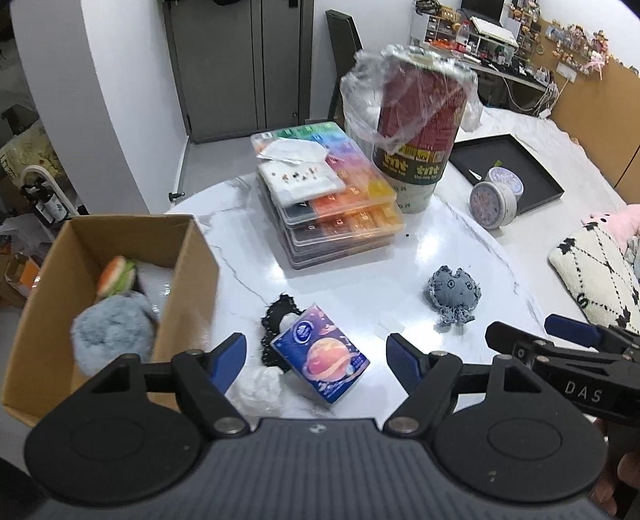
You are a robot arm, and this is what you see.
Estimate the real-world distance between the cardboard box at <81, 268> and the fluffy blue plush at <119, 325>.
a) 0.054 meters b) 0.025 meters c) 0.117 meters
c
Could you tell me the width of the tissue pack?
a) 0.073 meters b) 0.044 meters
a
